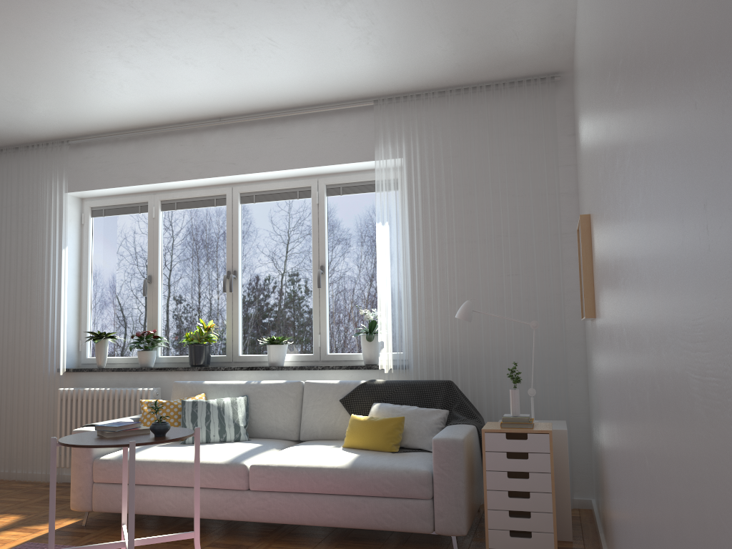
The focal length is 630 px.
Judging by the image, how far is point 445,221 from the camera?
4458 mm

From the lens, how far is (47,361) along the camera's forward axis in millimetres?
5320

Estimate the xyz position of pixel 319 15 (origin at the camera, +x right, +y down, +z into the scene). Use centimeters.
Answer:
(-26, -150, 351)

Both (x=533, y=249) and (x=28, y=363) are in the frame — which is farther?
(x=28, y=363)

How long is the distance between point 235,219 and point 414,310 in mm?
1783

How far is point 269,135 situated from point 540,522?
3397 mm

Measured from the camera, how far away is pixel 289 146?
4.93m

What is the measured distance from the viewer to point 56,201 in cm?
543

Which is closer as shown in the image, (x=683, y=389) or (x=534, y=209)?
(x=683, y=389)

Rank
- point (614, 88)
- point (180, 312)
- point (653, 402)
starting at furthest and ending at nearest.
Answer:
point (180, 312) → point (614, 88) → point (653, 402)

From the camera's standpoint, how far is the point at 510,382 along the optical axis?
14.0ft

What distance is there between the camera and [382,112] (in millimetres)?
4641

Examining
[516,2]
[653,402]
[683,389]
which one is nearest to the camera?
[683,389]

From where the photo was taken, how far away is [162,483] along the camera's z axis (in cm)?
372

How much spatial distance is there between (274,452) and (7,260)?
3.25 metres

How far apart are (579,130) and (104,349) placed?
4.04m

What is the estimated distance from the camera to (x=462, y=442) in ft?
10.7

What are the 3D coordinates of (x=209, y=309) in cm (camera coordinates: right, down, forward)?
(-131, 20, 530)

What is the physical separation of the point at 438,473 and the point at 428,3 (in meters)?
2.49

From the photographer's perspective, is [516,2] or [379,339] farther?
[379,339]

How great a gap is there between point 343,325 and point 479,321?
1.14 meters

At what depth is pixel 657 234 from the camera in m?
1.23

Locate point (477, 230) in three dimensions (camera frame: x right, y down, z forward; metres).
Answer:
(0.77, -0.38, 4.38)
